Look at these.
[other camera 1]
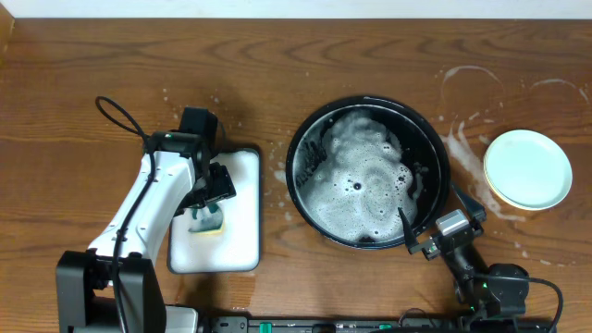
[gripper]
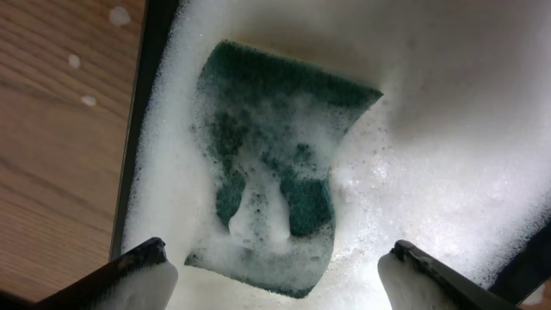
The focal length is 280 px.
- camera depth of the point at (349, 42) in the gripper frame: 12 cm.
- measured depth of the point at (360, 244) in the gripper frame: 14 cm.
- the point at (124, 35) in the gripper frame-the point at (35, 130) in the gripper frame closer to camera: The point at (124, 35) in the gripper frame.
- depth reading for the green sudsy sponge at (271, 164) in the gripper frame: 12 cm.
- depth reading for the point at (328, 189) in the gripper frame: 13 cm.
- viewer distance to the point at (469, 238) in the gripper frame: 13 cm.
